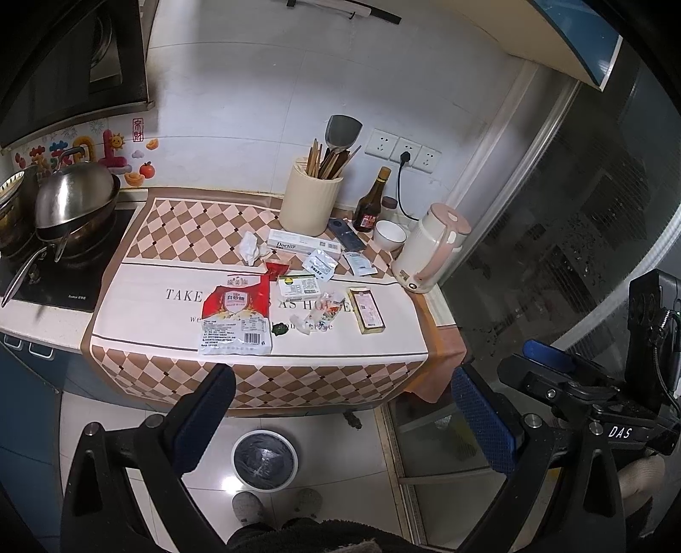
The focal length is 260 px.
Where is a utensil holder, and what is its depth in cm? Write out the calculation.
Position in the image: (308, 204)
Endpoints: (285, 190), (333, 207)
Size in the image = sqrt((333 - 285)^2 + (207 - 190)^2) = 51 px
True size ≈ 15.0 cm
Distance from the camera = focal length * true size / size in the image = 260 * 15.0 / 51 = 76.5 cm
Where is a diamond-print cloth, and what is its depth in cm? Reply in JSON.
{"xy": [178, 229], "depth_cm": 64.4}
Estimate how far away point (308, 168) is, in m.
0.65
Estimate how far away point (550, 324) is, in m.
0.57
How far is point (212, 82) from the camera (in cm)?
47.0
